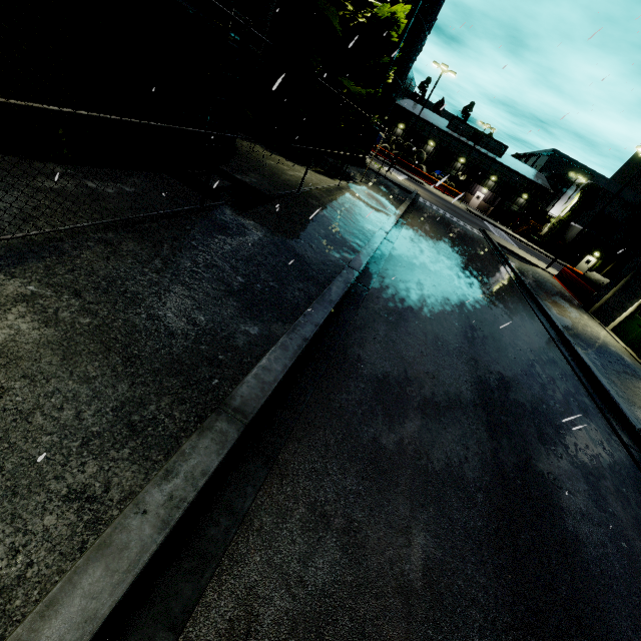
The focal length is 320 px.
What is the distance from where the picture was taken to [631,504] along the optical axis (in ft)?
17.6

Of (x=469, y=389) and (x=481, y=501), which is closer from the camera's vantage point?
(x=481, y=501)

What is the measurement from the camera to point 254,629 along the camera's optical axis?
2.15 metres

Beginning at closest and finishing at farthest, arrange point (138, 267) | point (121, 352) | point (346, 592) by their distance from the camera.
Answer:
point (346, 592) < point (121, 352) < point (138, 267)

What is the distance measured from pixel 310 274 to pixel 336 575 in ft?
18.1

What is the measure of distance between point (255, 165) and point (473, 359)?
9.53 m

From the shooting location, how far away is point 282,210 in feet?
29.5

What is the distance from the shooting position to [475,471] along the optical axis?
4309 millimetres

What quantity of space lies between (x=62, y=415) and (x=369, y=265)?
7216 millimetres

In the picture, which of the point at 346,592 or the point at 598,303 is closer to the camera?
the point at 346,592

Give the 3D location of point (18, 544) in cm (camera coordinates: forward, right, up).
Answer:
(210, -198, -147)

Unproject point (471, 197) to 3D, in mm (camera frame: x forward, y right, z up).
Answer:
(58188, 27366, 22275)

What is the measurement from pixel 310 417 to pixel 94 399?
7.12 ft

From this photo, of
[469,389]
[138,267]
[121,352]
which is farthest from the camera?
[469,389]

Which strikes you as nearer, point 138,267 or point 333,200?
point 138,267

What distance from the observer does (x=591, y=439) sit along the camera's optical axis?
21.7 feet

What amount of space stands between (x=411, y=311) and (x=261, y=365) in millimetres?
4908

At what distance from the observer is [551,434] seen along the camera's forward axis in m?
6.03

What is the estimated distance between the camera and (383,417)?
14.2 ft

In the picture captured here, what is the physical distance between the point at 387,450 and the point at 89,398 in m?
3.20

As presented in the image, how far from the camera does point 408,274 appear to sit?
9.77 m

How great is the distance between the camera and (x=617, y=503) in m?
5.22

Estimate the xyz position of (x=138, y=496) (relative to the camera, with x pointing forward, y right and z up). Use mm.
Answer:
(2186, -1240, -1199)
